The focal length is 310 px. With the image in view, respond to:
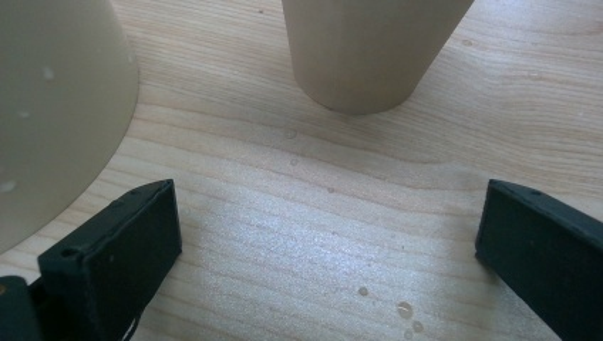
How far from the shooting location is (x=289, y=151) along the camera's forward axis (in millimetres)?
112

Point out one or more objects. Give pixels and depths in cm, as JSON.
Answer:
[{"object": "bowl wall", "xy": [49, 107], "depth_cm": 8.3}, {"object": "cup", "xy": [370, 49], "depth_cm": 8.7}]

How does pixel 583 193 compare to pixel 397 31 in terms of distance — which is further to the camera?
pixel 583 193

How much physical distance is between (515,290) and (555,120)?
8.2 cm

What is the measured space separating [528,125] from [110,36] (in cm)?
15.6

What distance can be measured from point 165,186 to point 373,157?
2.73 inches

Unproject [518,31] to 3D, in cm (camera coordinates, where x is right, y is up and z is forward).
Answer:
(10.0, 6.4, 14.1)

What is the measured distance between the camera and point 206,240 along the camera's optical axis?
0.320 feet

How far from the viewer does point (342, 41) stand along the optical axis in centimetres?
8.7

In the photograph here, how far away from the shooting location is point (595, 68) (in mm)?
130

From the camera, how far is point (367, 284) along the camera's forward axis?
0.091 metres

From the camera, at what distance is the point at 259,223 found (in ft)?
0.328

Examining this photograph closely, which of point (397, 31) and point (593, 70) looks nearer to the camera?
point (397, 31)

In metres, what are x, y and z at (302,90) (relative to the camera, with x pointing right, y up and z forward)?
(0.001, 0.032, 0.125)

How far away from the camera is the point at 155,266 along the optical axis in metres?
0.073

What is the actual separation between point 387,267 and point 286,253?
3.1 centimetres

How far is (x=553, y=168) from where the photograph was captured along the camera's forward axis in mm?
109

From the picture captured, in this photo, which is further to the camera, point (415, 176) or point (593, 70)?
point (593, 70)
